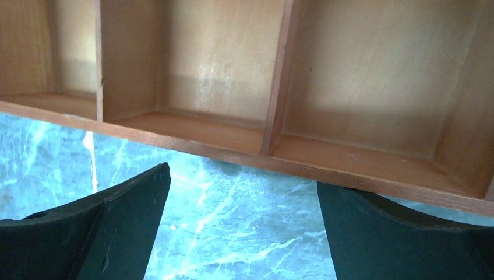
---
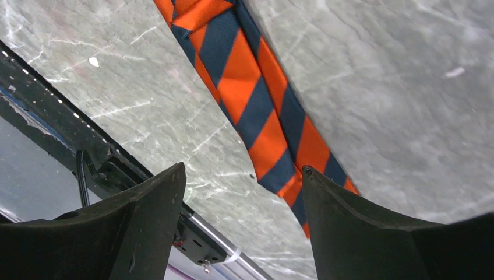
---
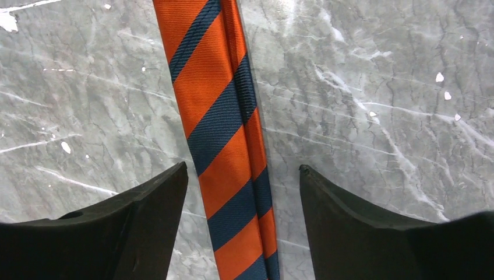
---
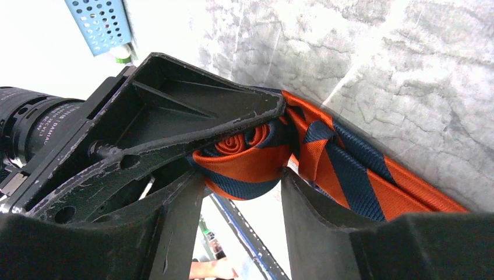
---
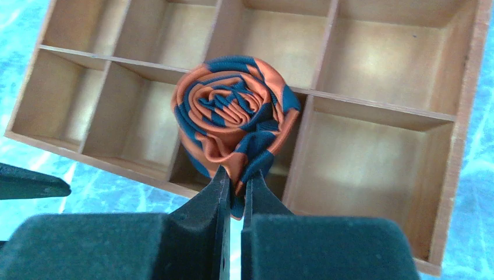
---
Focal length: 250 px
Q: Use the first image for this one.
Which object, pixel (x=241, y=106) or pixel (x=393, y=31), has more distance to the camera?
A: Pixel (x=241, y=106)
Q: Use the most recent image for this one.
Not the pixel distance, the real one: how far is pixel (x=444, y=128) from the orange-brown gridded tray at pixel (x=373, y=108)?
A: 4.4 cm
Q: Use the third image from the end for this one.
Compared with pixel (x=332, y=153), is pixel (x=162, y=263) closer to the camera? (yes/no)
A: Yes
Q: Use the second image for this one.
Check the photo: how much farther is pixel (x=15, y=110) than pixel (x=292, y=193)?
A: 6.9 cm
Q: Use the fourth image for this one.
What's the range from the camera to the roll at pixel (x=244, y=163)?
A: 12.3 cm
